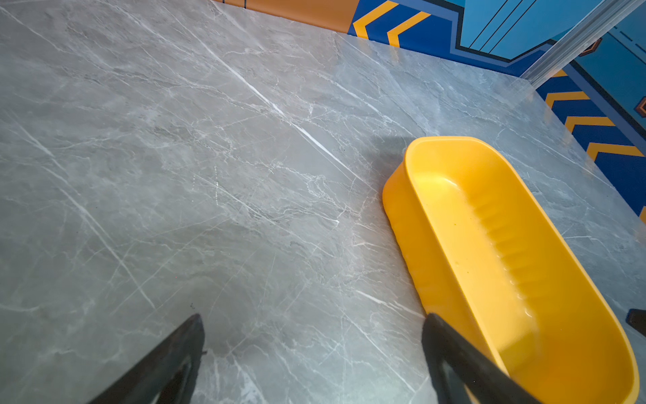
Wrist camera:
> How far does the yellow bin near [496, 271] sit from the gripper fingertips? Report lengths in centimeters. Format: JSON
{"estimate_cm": 28.7}
